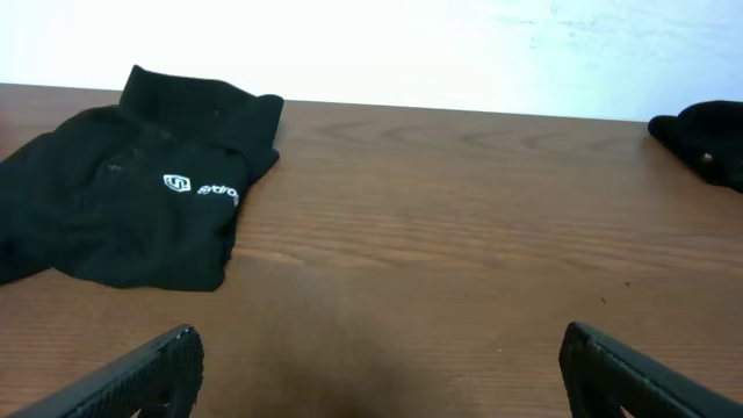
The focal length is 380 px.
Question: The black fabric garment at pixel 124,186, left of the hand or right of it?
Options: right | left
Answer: left

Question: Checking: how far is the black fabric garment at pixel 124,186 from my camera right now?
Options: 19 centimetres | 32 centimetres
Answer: 32 centimetres

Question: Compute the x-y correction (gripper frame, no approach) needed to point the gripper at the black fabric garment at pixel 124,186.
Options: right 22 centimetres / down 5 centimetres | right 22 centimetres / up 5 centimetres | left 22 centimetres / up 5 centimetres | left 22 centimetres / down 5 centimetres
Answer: left 22 centimetres / down 5 centimetres

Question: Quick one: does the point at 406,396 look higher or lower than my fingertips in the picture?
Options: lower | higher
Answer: lower

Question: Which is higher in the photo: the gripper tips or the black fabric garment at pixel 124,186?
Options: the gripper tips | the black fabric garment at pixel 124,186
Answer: the black fabric garment at pixel 124,186

